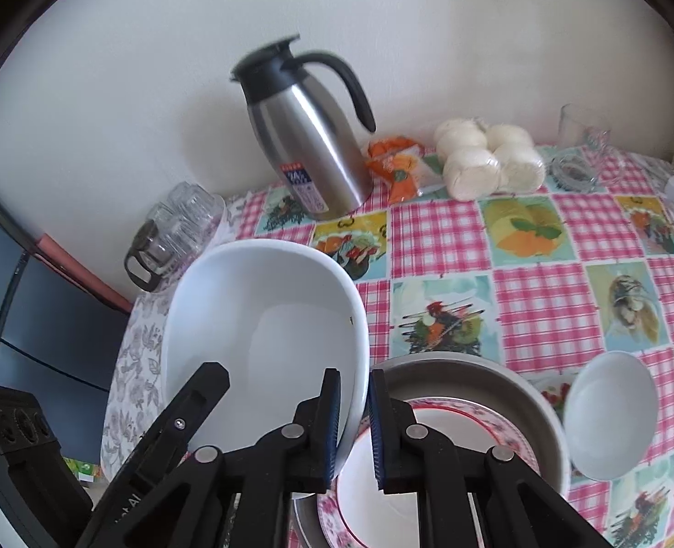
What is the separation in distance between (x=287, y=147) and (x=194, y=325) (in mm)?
279

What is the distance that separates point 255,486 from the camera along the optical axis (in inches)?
1.97

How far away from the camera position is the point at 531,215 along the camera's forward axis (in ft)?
0.995

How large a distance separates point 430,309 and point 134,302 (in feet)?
5.389

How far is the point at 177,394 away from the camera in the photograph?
4.31 inches

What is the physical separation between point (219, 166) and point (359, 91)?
40.5cm

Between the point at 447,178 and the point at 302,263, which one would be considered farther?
the point at 447,178

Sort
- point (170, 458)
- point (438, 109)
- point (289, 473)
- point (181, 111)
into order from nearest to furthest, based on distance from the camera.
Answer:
point (289, 473)
point (170, 458)
point (438, 109)
point (181, 111)

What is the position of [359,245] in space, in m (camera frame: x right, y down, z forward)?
(0.031, -0.039, 0.385)

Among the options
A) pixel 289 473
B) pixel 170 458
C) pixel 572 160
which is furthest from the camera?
pixel 572 160

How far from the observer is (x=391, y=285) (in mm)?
332

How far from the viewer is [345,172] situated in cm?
38.4

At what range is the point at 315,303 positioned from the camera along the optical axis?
5.87 inches

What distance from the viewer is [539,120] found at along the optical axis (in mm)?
355

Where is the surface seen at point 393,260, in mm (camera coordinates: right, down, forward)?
(71, -18, 351)

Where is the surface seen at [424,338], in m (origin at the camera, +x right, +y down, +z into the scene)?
(0.093, 0.068, 0.282)

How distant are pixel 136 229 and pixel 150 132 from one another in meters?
0.418

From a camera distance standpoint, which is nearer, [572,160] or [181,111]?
[572,160]

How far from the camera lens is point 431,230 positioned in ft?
1.149

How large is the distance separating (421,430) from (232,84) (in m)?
0.560

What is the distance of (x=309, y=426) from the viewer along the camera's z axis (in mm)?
81

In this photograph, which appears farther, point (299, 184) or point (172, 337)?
point (299, 184)

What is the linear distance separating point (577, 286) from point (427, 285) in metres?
0.187
